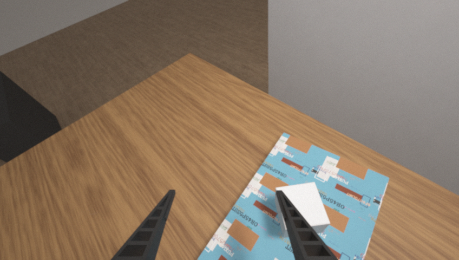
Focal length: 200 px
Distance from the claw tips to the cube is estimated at 98 mm.
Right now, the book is 170 mm from the gripper tips.
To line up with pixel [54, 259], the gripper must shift left.
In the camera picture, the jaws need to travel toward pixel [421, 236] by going down.
